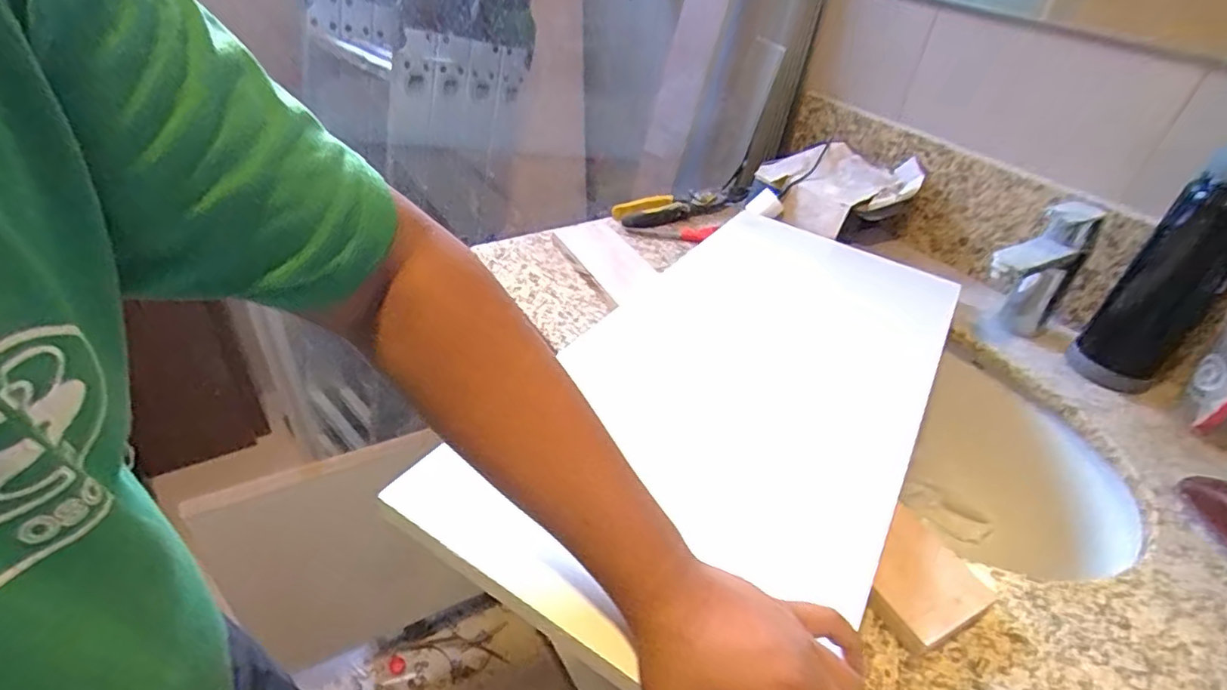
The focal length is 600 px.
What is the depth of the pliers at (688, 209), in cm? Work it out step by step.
Edges: (615, 219), (747, 192)
Real size across the view ~ 20.1 cm
Size in the image = sqrt((747 - 615)**2 + (219 - 192)**2) = 135 px
Distance from the camera = focal length * real size / size in the image = 600 * 20.1 / 135 = 89.3 cm
